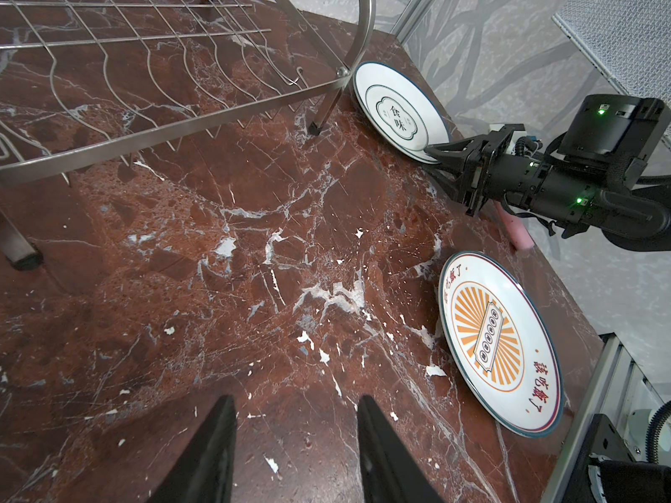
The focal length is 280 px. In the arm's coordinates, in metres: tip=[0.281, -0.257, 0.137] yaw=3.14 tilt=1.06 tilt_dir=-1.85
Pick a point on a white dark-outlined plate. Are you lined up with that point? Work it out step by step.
White dark-outlined plate: pixel (497, 335)
Going straight down, the gripper lands at: (216, 424)
Gap right in the image ≈ 0.334 m
Gap up in the image ≈ 0.089 m
Image right, in the arm's axes = (cos(yaw), sin(yaw)) = (cos(3.14), sin(3.14)) = (-1.000, 0.002)
Image up, in the arm's axes = (-sin(yaw), cos(yaw)) = (-0.002, -1.000)
Move = gap right * image right + gap up * image up = 0.334 * (-1.000, 0.002) + 0.089 * (-0.002, -1.000) = (-0.334, -0.088) m
Target = tip + move = (0.281, -0.257) + (-0.334, -0.088) = (-0.053, -0.345) m
Distance to move = sqrt((-0.334)^2 + (-0.088)^2) = 0.345 m
Lined up (within 0.02 m)? 0.345 >= 0.02, so no
